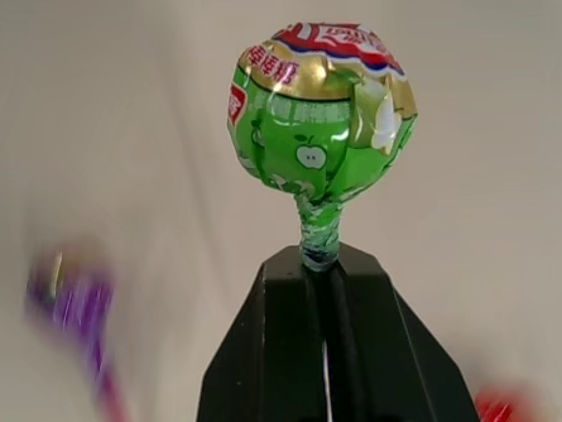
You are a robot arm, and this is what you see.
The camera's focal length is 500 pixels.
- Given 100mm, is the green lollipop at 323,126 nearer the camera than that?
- Yes
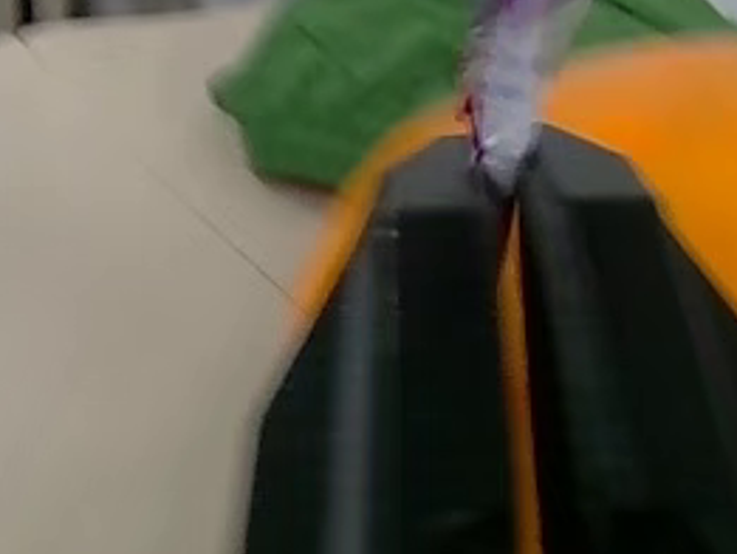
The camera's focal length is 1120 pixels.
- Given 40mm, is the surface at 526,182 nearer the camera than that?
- No
